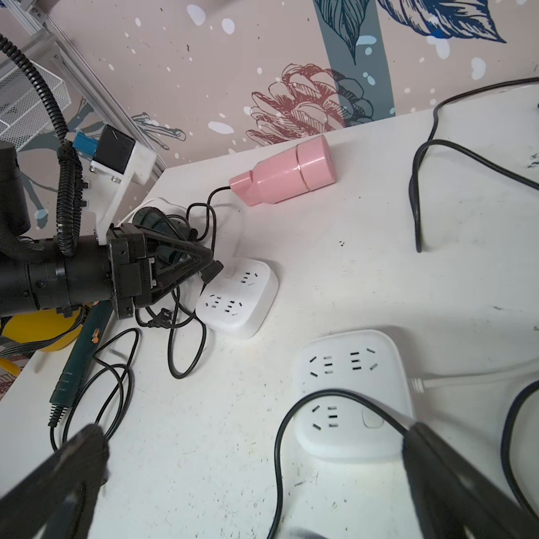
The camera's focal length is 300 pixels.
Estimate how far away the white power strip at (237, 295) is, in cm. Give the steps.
Physical size ≈ 10.0 cm
Opposite edges: (219, 332), (256, 260)
Apparent size = √((256 − 219)² + (332 − 260)²) = 81 px
Depth = focal length × physical size / apparent size = 300 × 10.0 / 81 = 37.0 cm
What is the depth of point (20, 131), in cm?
58.0
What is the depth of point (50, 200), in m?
0.690
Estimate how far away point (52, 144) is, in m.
0.686
